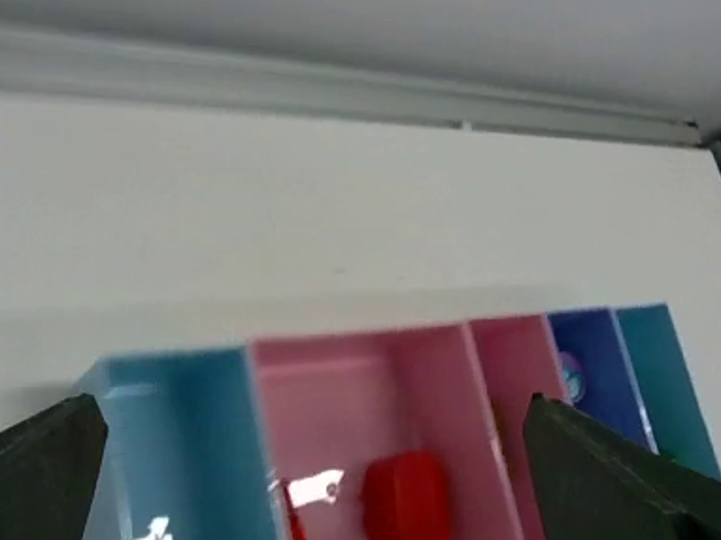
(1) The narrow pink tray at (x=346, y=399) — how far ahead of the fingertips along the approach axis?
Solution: 7.2 inches
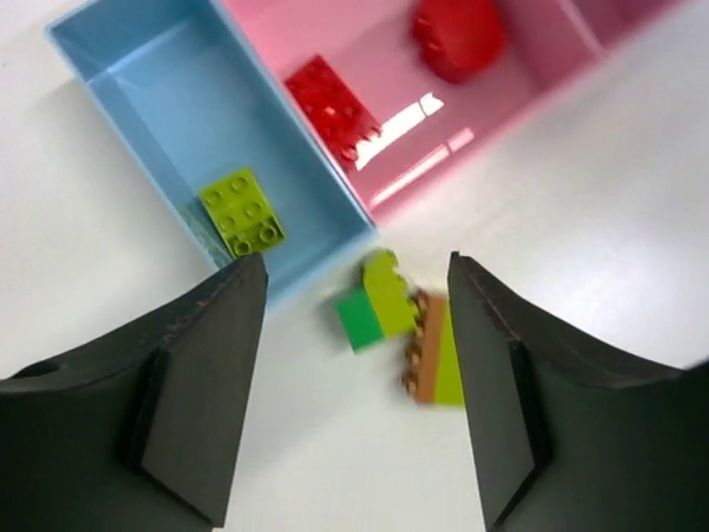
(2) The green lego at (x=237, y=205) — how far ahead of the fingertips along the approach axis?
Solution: 4.4 inches
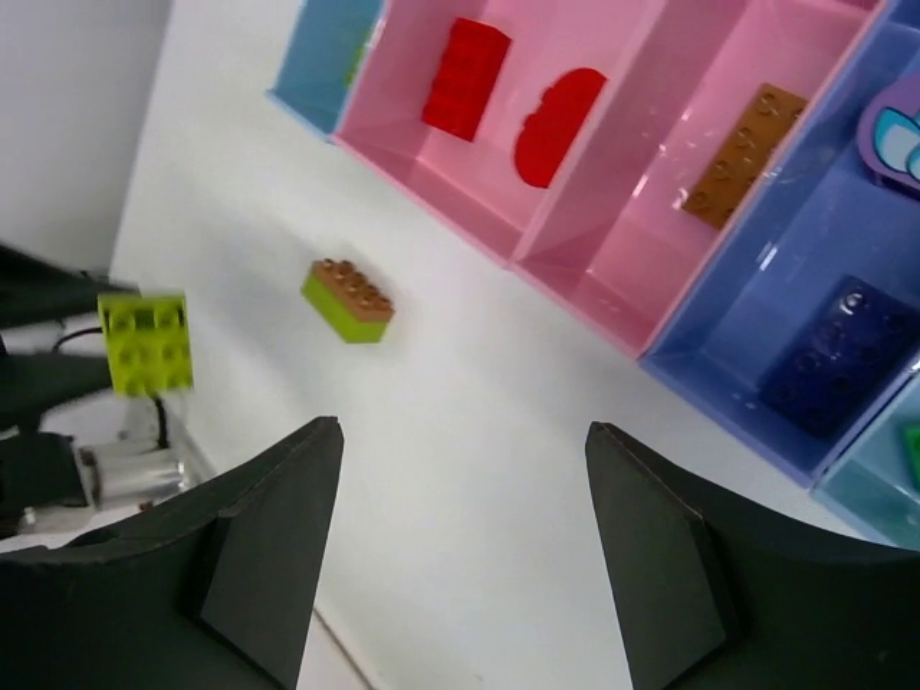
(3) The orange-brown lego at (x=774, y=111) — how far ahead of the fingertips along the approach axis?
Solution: 6.3 inches
